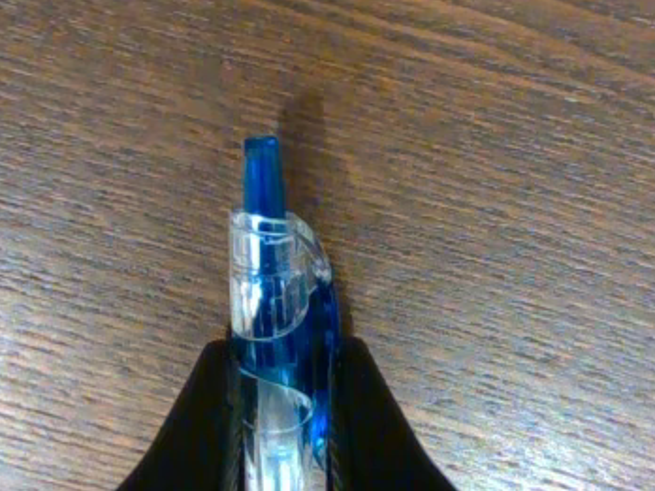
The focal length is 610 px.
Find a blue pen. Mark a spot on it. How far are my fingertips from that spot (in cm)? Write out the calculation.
Where the fingertips would meet: pixel (290, 373), depth: about 9.5 cm
Blue pen: pixel (283, 294), depth: about 8.9 cm
Forward = object depth - fingertip depth = 8.9 - 9.5 = -0.6 cm
Right of the fingertips: about -0.1 cm
Down from the fingertips: about -1.4 cm
Straight-line distance = sqrt(forward^2 + right^2 + down^2) = sqrt((-0.6)^2 + (-0.1)^2 + (-1.4)^2) = 1.5 cm
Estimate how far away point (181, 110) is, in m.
0.09
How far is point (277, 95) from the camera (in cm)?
9.1
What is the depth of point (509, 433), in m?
0.10
